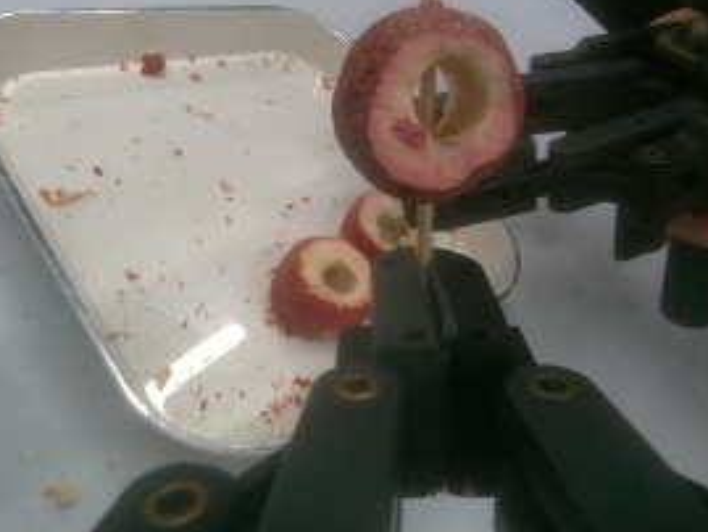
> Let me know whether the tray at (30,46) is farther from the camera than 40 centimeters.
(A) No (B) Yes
(A)
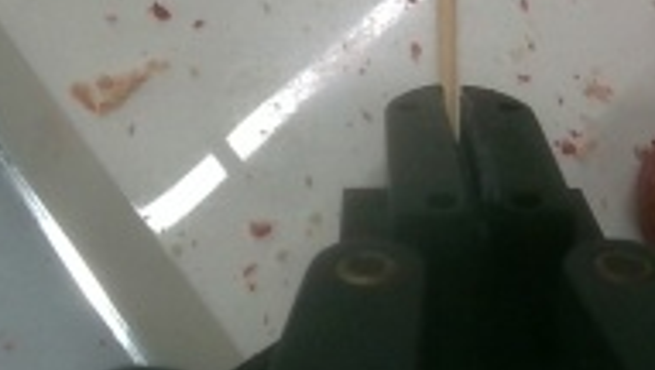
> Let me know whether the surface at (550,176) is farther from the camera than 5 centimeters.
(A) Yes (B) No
(A)
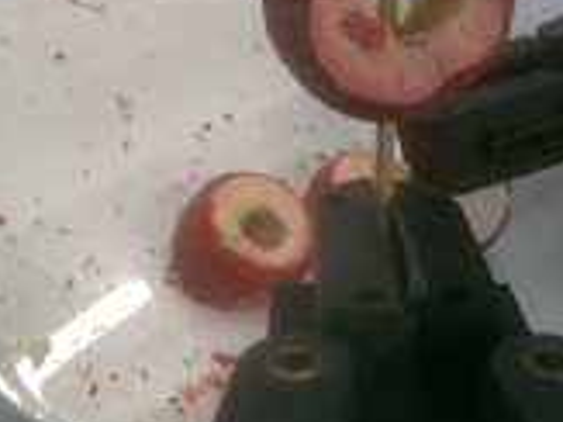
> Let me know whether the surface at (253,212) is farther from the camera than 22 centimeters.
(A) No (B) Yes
(A)
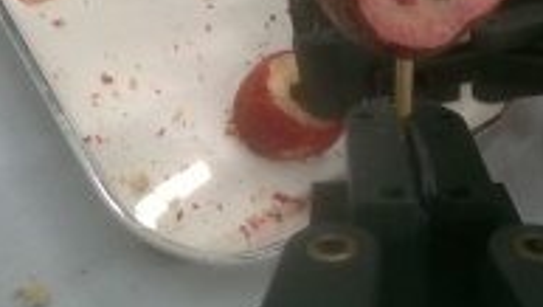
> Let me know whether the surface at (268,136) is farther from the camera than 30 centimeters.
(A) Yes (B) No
(B)
